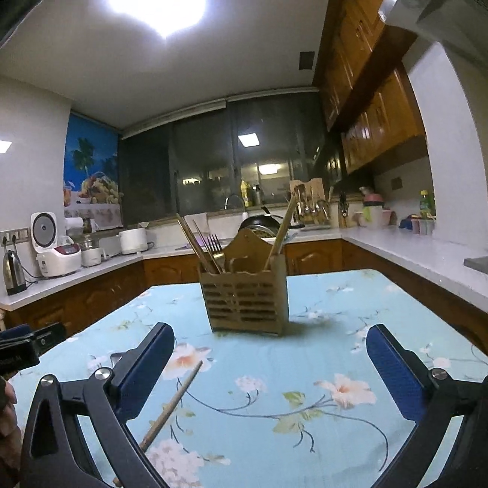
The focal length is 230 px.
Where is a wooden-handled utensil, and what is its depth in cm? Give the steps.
Position in the image: (285, 222)
Opposite edges: (267, 269), (296, 196)
Span in the image = √((296 − 267)² + (269 − 196)²) = 79 px
Actual span ≈ 12.6 cm
Depth = focal length × actual span ÷ span in the image = 230 × 12.6 ÷ 79 = 36.7 cm
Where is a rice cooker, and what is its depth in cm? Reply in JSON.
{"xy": [133, 241], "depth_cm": 168.1}
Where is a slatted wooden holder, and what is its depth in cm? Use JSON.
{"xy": [252, 302], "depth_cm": 37.5}
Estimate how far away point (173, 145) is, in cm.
200.3
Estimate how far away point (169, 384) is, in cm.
25.5
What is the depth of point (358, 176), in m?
1.914
